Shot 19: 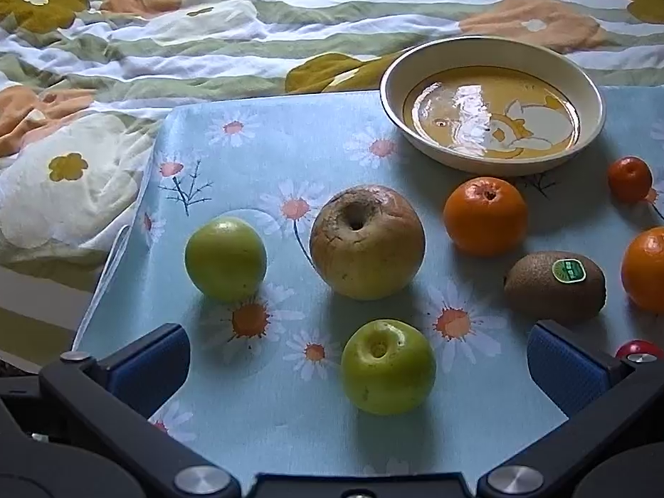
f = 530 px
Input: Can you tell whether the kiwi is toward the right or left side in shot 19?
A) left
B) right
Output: B) right
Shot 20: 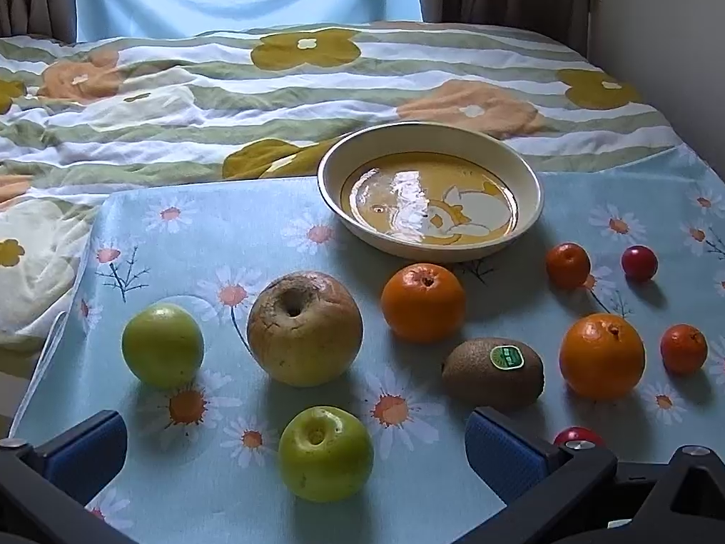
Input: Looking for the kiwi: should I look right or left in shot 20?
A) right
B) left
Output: A) right
